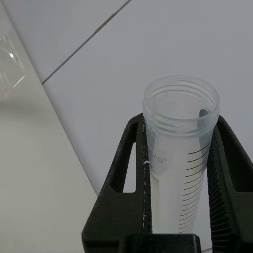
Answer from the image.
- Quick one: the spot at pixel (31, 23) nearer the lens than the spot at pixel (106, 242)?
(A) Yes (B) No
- B
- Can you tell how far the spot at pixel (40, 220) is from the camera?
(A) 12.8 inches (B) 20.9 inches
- A
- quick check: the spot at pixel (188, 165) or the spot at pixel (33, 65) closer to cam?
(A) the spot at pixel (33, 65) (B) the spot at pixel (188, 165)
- B
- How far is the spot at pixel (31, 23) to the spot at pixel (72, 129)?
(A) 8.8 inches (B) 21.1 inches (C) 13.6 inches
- A
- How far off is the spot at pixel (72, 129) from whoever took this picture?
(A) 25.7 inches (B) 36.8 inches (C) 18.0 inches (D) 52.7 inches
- C
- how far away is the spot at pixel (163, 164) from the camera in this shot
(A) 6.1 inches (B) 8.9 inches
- A
